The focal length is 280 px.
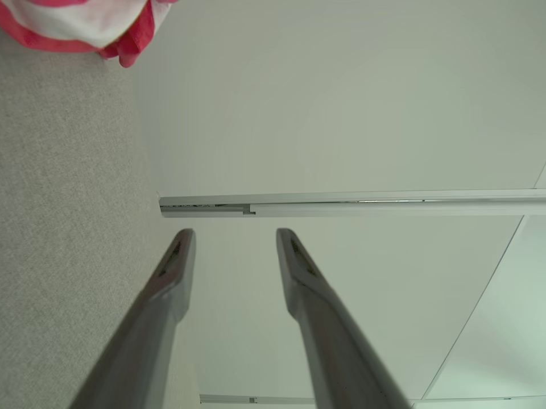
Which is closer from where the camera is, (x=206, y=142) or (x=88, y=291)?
(x=88, y=291)

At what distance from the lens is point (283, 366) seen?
44.55 inches

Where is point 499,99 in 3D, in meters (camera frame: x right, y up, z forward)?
(0.520, 0.243, 0.688)

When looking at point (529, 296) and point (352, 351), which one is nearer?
point (352, 351)

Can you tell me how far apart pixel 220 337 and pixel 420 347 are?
0.77 metres

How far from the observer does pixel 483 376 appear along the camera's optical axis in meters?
1.21

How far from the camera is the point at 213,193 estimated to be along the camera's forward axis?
740mm

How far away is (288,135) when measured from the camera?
2.251 feet

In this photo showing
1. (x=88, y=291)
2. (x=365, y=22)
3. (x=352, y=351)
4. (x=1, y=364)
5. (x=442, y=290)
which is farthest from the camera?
(x=442, y=290)

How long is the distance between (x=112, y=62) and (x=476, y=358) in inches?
59.48

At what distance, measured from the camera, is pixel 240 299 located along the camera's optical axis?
92.8 centimetres

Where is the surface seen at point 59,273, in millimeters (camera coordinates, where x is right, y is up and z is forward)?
(-135, -44, 158)

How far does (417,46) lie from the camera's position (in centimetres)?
62.3

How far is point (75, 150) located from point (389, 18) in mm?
651

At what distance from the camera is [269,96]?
639 mm

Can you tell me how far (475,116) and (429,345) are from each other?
85.6 cm

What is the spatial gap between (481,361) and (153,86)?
1535mm

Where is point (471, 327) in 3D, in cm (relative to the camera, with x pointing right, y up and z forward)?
(72.0, -44.8, 104.3)

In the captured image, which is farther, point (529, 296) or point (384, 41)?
point (529, 296)

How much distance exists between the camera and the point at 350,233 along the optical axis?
2.720ft

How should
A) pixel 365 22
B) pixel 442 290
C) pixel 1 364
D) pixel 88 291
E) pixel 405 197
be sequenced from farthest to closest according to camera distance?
pixel 442 290 > pixel 405 197 > pixel 365 22 > pixel 88 291 > pixel 1 364

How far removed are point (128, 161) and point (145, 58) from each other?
1.373ft

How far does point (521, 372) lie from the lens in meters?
1.22
